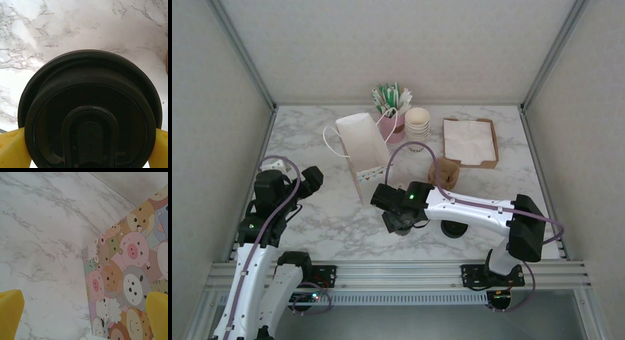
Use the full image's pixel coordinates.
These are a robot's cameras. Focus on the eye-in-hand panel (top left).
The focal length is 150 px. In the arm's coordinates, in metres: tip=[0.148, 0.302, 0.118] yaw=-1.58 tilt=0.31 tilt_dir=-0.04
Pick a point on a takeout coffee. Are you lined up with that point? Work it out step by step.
Takeout coffee: pixel (91, 111)
Where the gripper would land: (89, 135)
Error right in the picture ≈ 0.001 m
Error up in the picture ≈ 0.020 m
Picture right, in the arm's axes = (cos(yaw), sin(yaw)) = (cos(-1.58), sin(-1.58)) = (-0.009, -1.000)
Picture up, in the arm's axes = (-sin(yaw), cos(yaw)) = (1.000, -0.009)
Move = error right × picture right + error up × picture up = 0.001 × (-0.009, -1.000) + 0.020 × (1.000, -0.009) = (0.020, -0.001) m
Target = tip + move = (0.148, 0.302) + (0.020, -0.001) = (0.168, 0.301) m
Distance to move = √(0.020² + (-0.001)²) = 0.02002 m
Lined up (within 0.02 m)? 0.02002 ≥ 0.02, so no
